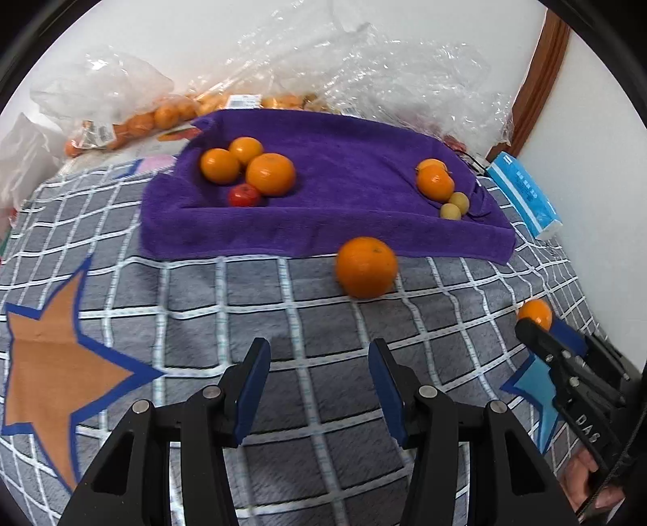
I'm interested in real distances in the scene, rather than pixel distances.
the spot at pixel column 261, row 236 distance from the spot at pixel column 470, row 198: 26.0 cm
farther of the spot at pixel column 259, row 189 and the spot at pixel column 369, row 106: the spot at pixel column 369, row 106
proximity winner the spot at pixel column 470, row 198 vs the spot at pixel column 167, row 278: the spot at pixel column 167, row 278
the spot at pixel column 261, row 236 depth: 15.7 cm
depth reading for the spot at pixel column 119, row 194: 17.9 cm
camera range to the spot at pixel column 375, row 319: 16.1 cm
